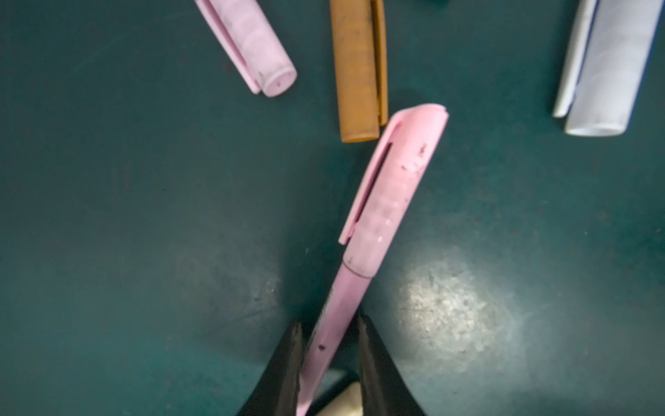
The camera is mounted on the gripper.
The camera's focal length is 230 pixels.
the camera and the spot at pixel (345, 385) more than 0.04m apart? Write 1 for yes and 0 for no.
1
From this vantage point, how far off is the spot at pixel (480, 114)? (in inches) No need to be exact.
3in
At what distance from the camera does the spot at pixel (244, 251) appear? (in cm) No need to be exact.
10cm
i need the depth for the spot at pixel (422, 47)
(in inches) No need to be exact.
3in
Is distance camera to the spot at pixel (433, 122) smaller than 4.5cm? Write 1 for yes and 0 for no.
0
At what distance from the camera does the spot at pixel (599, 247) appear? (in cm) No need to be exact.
9cm
